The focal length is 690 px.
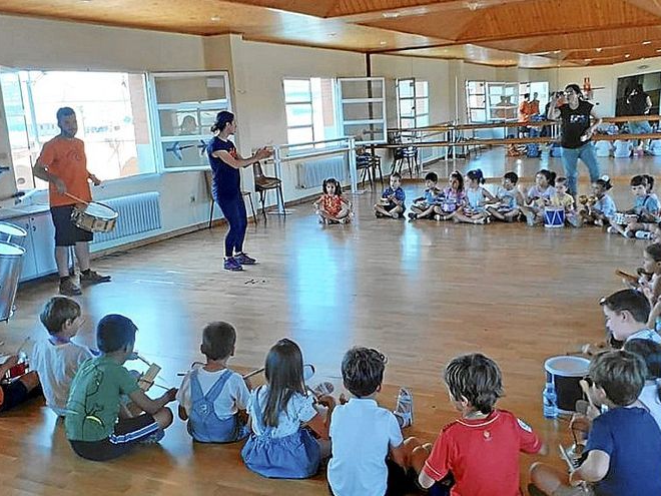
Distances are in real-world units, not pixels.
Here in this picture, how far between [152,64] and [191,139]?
3.13 ft

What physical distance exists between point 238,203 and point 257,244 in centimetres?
123

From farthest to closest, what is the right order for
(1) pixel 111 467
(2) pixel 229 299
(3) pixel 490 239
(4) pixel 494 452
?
(3) pixel 490 239 → (2) pixel 229 299 → (1) pixel 111 467 → (4) pixel 494 452

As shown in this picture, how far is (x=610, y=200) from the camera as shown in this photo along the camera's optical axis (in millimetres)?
7136

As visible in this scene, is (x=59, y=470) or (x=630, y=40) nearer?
(x=59, y=470)

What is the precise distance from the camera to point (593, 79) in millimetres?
20544

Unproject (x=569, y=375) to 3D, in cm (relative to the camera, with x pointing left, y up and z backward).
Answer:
(-101, -54, -288)

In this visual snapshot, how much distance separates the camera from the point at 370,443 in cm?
233

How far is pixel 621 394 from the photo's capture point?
2.00 metres

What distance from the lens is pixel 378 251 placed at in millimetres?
6675

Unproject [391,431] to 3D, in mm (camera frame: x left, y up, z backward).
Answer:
(-206, -623, -2345)

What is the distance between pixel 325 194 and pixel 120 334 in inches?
229

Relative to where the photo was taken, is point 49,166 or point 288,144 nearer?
point 49,166

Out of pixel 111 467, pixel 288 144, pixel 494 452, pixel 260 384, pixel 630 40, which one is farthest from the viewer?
pixel 630 40

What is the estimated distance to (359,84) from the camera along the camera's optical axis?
12.2m

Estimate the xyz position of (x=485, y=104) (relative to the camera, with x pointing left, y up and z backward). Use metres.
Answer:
(-4.22, 3.90, -18.71)

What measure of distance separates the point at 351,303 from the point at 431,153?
1129cm

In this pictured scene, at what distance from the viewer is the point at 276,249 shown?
710 cm

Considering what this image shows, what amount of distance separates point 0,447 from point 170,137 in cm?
555

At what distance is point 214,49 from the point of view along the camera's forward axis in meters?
8.65

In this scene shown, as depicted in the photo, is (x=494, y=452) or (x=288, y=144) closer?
(x=494, y=452)

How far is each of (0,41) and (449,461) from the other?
577 cm

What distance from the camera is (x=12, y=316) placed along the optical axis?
5.24 metres
